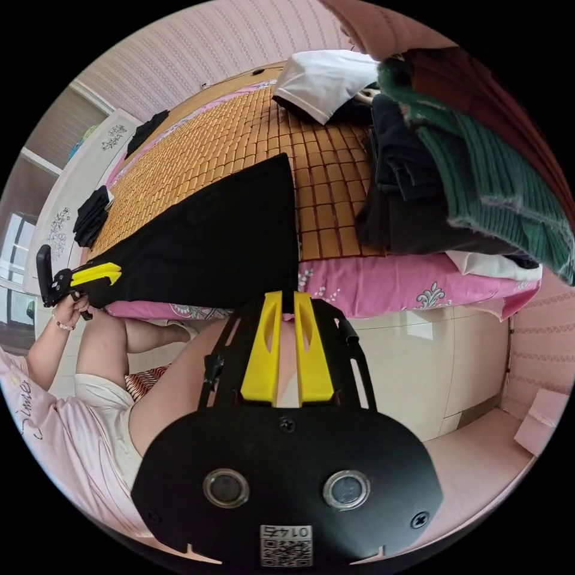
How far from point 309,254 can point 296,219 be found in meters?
0.054

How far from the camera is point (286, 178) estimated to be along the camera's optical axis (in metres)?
0.213

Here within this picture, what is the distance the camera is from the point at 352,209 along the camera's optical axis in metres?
0.191

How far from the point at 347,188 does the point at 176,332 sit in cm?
89.8

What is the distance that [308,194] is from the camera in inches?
8.27

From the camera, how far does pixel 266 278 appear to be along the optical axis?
0.640 ft

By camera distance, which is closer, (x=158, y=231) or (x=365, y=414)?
(x=365, y=414)

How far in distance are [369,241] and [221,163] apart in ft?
1.076

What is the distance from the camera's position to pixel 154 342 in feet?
1.902

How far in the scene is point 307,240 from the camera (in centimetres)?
19.9

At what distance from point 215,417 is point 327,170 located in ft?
0.949

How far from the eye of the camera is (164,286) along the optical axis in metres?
0.252

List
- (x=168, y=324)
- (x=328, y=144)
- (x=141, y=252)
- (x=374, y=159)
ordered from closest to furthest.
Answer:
(x=374, y=159)
(x=328, y=144)
(x=141, y=252)
(x=168, y=324)

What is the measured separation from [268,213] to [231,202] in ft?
0.234

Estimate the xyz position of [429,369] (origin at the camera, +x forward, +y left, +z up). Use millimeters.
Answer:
(529, -620, -333)

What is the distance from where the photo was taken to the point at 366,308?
0.665 feet

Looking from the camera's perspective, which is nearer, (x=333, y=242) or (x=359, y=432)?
(x=359, y=432)

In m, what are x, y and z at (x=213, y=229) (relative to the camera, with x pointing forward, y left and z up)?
(0.229, 0.112, 0.096)

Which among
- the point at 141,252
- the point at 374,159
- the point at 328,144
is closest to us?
the point at 374,159

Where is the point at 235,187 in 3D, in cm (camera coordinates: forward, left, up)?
(23.2, 8.3, 16.9)

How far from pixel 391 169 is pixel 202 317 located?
33.4cm

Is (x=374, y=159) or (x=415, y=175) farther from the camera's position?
(x=374, y=159)

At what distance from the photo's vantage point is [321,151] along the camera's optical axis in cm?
21.8
